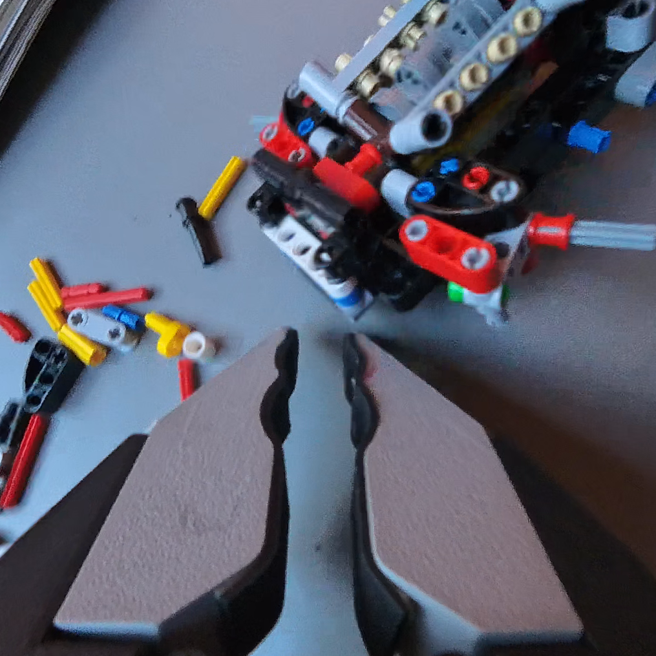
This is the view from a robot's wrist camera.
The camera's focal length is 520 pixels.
For this image, is the camera closer to point x=254, y=328 or not, when compared with point x=490, y=568? (yes/no)
no
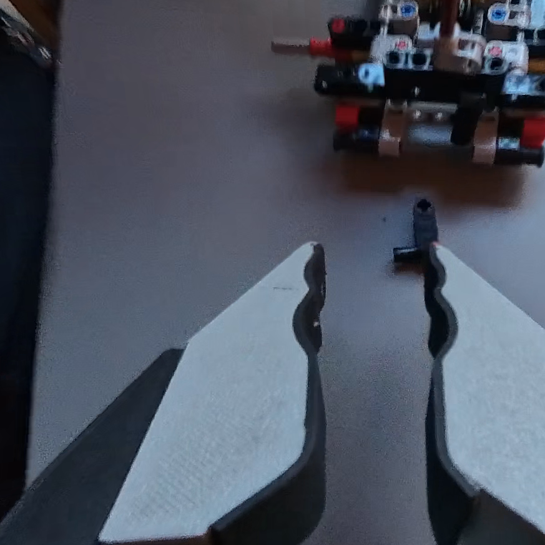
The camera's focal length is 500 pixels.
For this image, is the camera closer to point x=66, y=330 or not, when compared with point x=210, y=340? (yes/no)
no
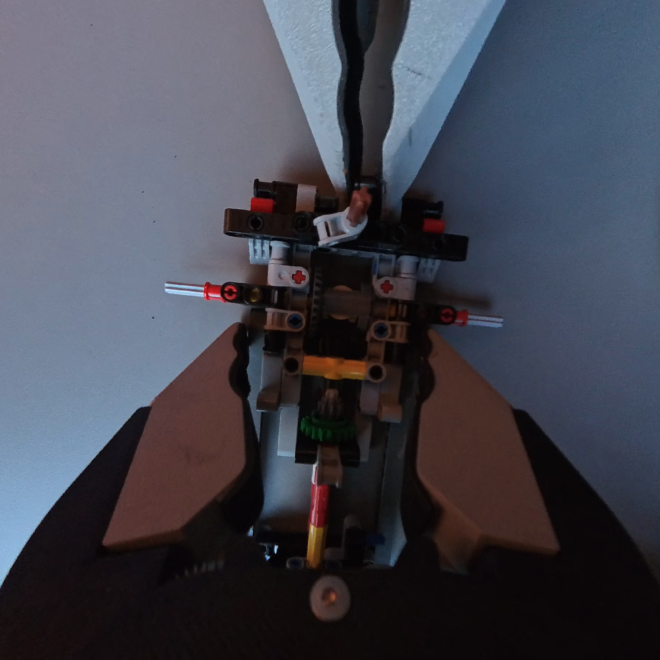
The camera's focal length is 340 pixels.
For this image, is the camera closer to point x=212, y=472 or not, when compared with point x=547, y=298? (yes/no)
yes
